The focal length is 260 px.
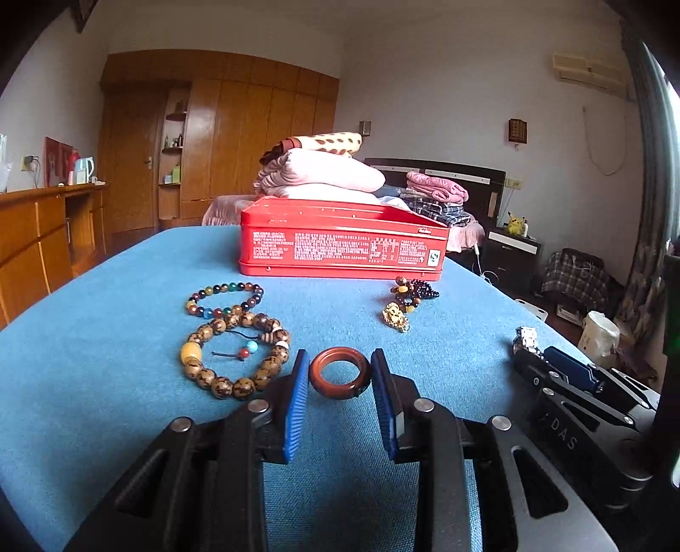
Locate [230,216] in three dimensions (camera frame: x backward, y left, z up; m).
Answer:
(-1.661, 0.760, 0.508)

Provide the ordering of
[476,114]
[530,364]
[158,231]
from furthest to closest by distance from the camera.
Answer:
[158,231] > [476,114] > [530,364]

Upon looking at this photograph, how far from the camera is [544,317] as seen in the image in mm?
1415

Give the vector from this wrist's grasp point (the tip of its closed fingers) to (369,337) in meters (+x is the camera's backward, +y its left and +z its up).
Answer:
(-0.053, -0.021, 0.000)

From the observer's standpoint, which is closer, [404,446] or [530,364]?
[404,446]

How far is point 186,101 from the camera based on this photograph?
7.572 feet

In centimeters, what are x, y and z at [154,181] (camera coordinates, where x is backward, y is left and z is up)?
(-274.5, 259.0, 150.1)

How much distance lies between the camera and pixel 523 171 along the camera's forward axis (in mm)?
1836

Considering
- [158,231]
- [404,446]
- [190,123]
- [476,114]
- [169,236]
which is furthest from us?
[158,231]

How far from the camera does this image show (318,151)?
3.976 ft

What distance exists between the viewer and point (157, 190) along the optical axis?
9.147 feet

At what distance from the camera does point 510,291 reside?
1.857m

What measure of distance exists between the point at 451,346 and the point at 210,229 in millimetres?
479

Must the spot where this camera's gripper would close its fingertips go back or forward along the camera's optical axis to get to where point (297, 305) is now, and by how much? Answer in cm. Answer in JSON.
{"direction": "forward", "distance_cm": 8.8}

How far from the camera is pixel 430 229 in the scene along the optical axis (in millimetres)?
287

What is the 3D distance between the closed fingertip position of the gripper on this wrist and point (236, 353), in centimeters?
6.7

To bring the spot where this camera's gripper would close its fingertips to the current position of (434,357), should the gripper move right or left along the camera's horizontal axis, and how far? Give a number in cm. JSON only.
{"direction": "right", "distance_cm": 6.4}

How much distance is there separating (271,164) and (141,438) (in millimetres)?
1461

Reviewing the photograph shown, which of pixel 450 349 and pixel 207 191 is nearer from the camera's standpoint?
pixel 450 349

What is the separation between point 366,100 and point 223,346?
4036mm

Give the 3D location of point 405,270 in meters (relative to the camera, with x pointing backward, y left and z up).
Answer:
(-0.301, -0.077, 0.022)

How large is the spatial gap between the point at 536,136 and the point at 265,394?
2837 millimetres

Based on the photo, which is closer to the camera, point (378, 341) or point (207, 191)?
point (378, 341)

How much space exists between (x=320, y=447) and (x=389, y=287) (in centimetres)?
20.1

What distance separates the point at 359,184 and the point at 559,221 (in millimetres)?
1890

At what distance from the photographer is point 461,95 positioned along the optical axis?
2.046m

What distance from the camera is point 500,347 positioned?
0.179 m
